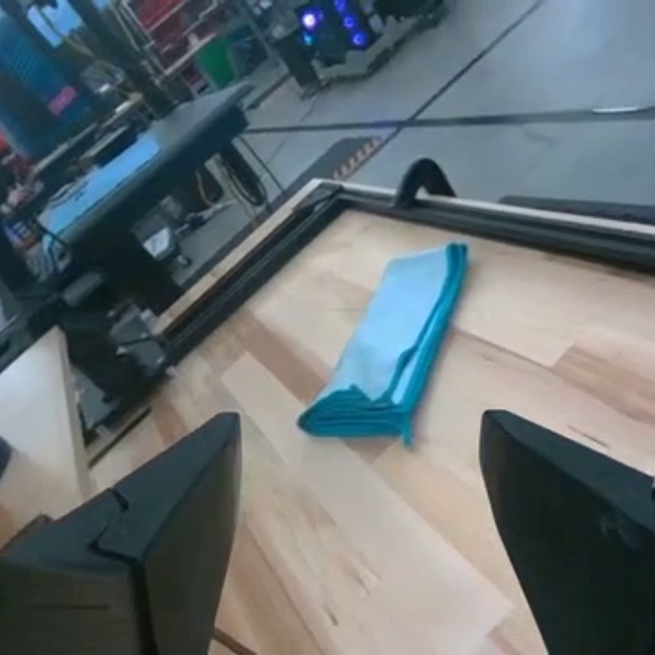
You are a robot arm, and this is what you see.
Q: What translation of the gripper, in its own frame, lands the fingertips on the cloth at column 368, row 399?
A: Right 1.5in; down 5.8in; forward 11.9in.
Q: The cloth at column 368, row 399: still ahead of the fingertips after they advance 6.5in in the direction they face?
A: Yes.
